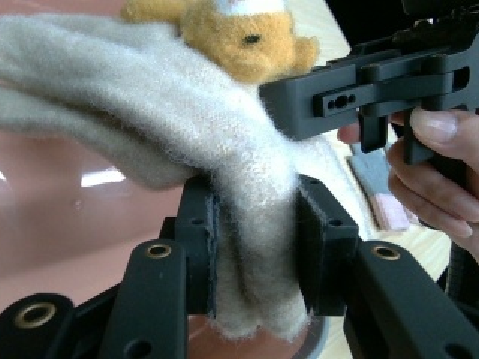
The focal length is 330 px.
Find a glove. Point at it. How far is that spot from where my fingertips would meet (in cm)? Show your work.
Where the fingertips would meet: pixel (250, 201), depth ≈ 11.4 cm
Glove: pixel (102, 83), depth ≈ 8.4 cm
Ahead = object depth − fingertip depth = 8.4 − 11.4 = -3.0 cm
Right of the fingertips ≈ -4.1 cm
Down from the fingertips ≈ -3.3 cm
Total distance = √(ahead² + right² + down²) = √((-3.0)² + (-4.1)² + (-3.3)²) = 6.1 cm
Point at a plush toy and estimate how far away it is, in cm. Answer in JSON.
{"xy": [240, 30], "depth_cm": 11.8}
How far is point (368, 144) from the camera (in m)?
0.179
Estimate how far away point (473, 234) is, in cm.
19.4
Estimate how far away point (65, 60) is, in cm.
8.6
